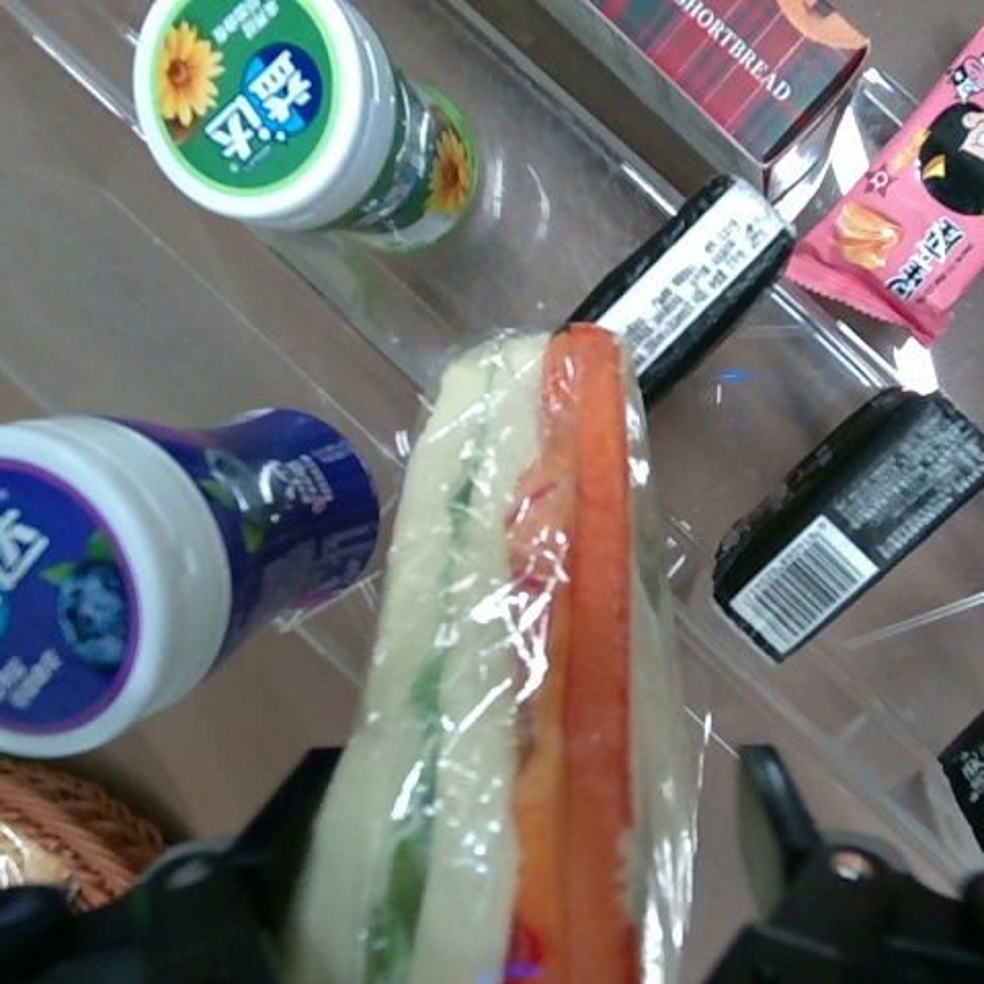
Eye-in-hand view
Do we move right or left to line up with the green-lidded jar? Use a full sentence.
Relative to the gripper, the green-lidded jar is on the left.
how far do I still have to push forward to be even with the green-lidded jar
Give it in cm. Use a full sentence.
Projected onto the approach axis, the distance from the fingertips to the green-lidded jar comes to 2.9 cm.
